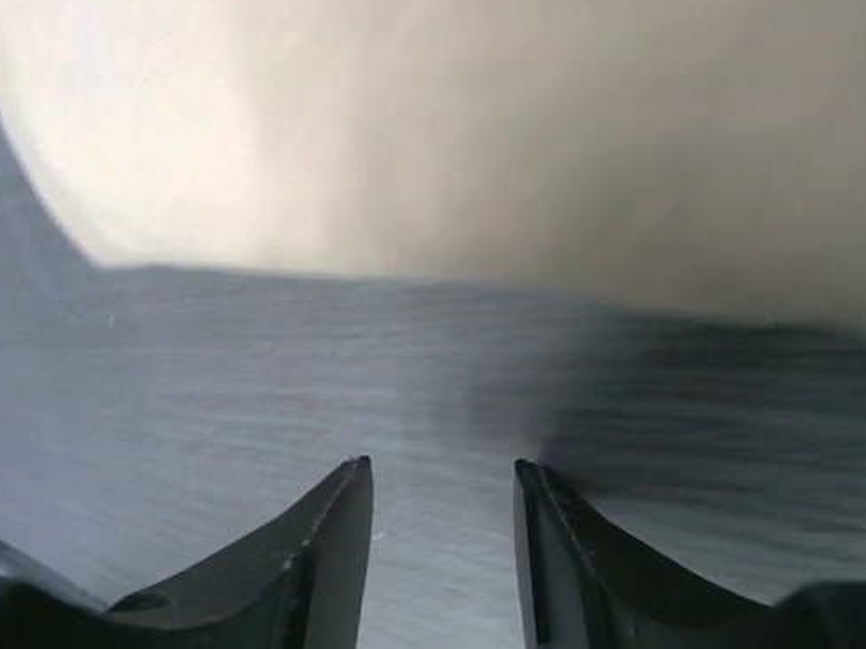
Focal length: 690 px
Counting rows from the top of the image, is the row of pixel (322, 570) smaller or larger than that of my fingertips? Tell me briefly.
The row number is larger for pixel (322, 570).
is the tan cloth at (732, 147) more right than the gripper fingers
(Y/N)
Y
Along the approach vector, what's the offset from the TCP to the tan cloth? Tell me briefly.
Something like 0.4 inches.
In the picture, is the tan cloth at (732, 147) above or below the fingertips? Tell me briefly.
In the picture, the tan cloth at (732, 147) is above the fingertips.
